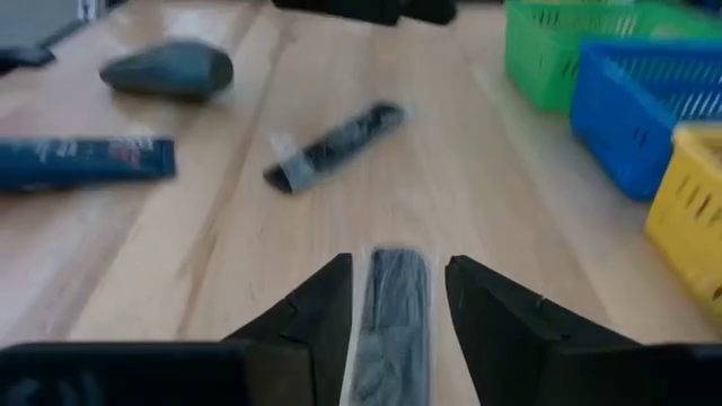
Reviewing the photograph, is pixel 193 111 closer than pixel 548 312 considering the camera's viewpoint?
No

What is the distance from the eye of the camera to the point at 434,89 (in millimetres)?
324

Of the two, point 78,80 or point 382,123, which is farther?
point 78,80

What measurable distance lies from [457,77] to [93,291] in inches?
12.59

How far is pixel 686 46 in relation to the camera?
0.850ft

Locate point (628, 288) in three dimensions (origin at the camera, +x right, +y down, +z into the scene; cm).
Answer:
(12.9, 4.0, 17.7)

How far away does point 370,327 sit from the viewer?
150 millimetres

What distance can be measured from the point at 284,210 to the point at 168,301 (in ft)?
0.241

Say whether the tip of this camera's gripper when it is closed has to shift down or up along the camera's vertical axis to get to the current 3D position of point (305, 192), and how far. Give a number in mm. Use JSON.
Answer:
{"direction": "up", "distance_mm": 27}

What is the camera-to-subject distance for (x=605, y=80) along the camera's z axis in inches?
9.17

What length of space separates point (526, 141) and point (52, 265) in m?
0.294

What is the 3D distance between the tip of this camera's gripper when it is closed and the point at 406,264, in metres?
0.067

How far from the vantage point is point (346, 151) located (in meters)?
0.248

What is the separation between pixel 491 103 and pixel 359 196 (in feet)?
0.541

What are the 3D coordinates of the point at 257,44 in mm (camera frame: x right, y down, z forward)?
(-111, -170, 385)

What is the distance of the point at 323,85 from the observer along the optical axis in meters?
0.323

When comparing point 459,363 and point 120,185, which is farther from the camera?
point 120,185

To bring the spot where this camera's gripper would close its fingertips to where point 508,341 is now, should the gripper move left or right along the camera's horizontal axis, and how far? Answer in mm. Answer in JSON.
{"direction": "right", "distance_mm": 17}

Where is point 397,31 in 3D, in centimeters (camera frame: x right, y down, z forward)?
(4.0, -20.8, 43.6)

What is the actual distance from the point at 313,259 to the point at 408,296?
52mm

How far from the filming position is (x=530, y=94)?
0.313 m

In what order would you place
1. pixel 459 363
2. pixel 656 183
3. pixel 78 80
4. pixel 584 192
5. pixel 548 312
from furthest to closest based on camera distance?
1. pixel 78 80
2. pixel 584 192
3. pixel 656 183
4. pixel 459 363
5. pixel 548 312

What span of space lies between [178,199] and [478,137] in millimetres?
205

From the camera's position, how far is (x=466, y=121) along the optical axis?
0.287 metres

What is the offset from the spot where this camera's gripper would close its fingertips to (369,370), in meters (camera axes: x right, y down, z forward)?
(-0.008, 0.043, 0.028)

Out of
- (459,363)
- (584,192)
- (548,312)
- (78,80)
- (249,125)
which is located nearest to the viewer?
(548,312)

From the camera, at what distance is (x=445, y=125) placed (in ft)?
0.922
